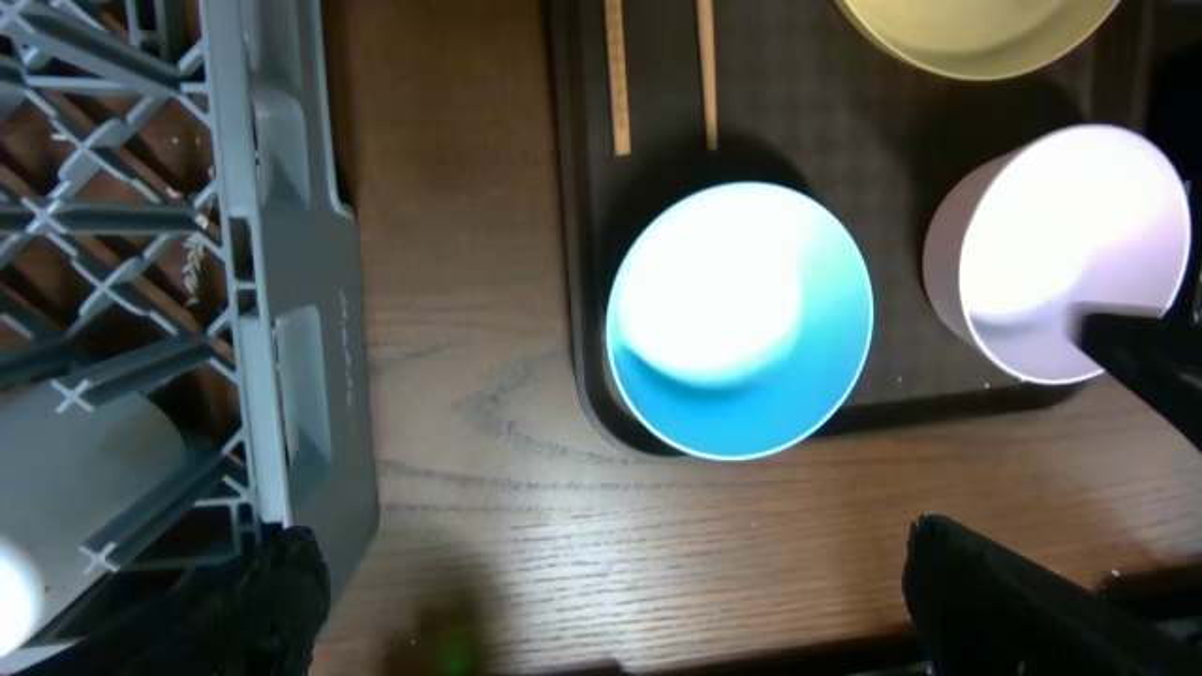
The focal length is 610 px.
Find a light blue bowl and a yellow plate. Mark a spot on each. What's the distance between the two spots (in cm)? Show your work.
Light blue bowl: pixel (740, 419), depth: about 29.0 cm
Yellow plate: pixel (966, 38), depth: about 30.0 cm
Offset in the image plane: about 22.1 cm
Depth offset = 30.0 - 29.0 = 1.0 cm
Distance = sqrt(offset in the image plane^2 + depth offset^2) = sqrt(22.1^2 + 1.0^2) = 22.1 cm
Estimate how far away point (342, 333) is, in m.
0.249
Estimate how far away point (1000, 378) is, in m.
0.339
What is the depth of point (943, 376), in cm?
33.3
